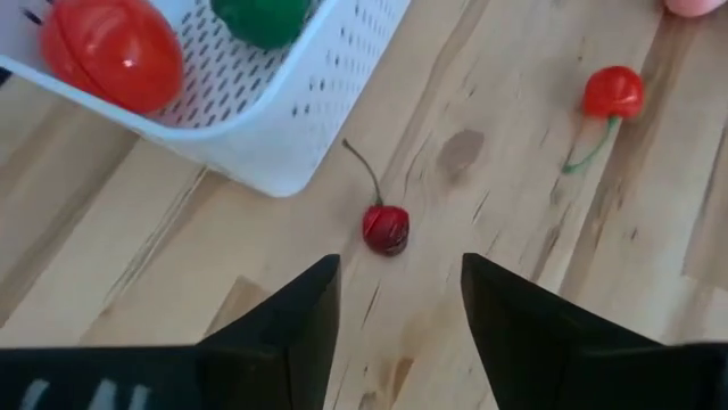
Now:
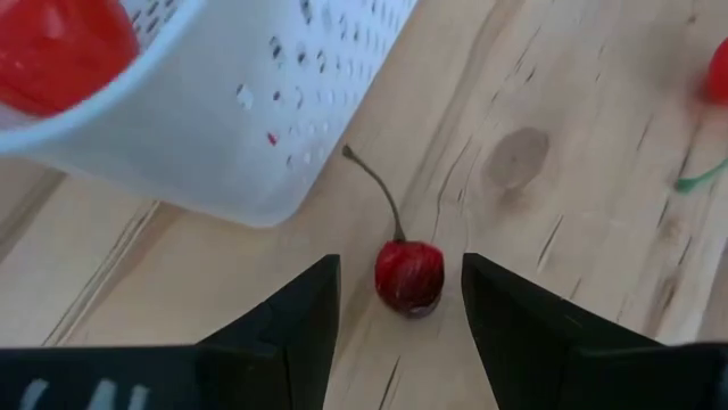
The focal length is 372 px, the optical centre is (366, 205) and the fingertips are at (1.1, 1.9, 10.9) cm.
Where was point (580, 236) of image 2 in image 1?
[500, 204]
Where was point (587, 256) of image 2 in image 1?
[504, 217]
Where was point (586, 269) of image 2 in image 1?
[503, 225]
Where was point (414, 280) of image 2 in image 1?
[389, 232]
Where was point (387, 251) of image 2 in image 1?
[370, 212]
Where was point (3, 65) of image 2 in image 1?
[93, 72]
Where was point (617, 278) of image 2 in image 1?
[522, 231]
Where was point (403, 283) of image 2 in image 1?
[381, 234]
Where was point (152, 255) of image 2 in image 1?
[198, 217]
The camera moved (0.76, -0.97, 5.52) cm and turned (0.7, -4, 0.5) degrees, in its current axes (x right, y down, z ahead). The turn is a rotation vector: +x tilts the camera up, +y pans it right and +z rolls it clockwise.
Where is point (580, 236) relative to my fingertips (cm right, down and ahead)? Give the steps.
Same point in image 1: (500, 204)
Lens distortion: small
Corrected for the turn = (500, 204) rotated by (-0.7, 4, -0.5) degrees = (530, 207)
Parallax in x = 530 - 580 = -50 px
Pixels from centre = 530 - 366 = 164 px
Depth = (focal length * move right - pixels from centre * move ahead) / parallax = (372 * 0.76 - 164 * 5.52) / (-50) = (282.72 - 905.28) / (-50) = -622.56 / (-50) = 12.5 cm
Right of the camera = (x - centre x) * depth / focal length = (580 - 366) * 12.5 / 372 = 7.2 cm
Down from the camera = (y - centre y) * depth / focal length = (236 - 205) * 12.5 / 372 = 1.0 cm
Offset = (right, down, depth) - fingertips = (7.2, 1.0, 12.5) - (1.1, 1.9, 10.9) = (6.1, -0.9, 1.6) cm
Between the fingers? no
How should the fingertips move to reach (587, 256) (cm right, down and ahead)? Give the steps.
Same point in image 1: (504, 217)
Lens distortion: small
Corrected for the turn = (504, 217) rotated by (-0.7, 4, -0.5) degrees = (535, 221)
Parallax in x = 535 - 587 = -52 px
Pixels from centre = 535 - 366 = 169 px
Depth = (focal length * move right - pixels from centre * move ahead) / parallax = (372 * 0.76 - 169 * 5.52) / (-52) = (282.72 - 932.88) / (-52) = -650.16 / (-52) = 12.5 cm
Right of the camera = (x - centre x) * depth / focal length = (587 - 366) * 12.5 / 372 = 7.4 cm
Down from the camera = (y - centre y) * depth / focal length = (256 - 205) * 12.5 / 372 = 1.7 cm
Offset = (right, down, depth) - fingertips = (7.4, 1.7, 12.5) - (1.1, 1.9, 10.9) = (6.3, -0.2, 1.6) cm
Between the fingers? no
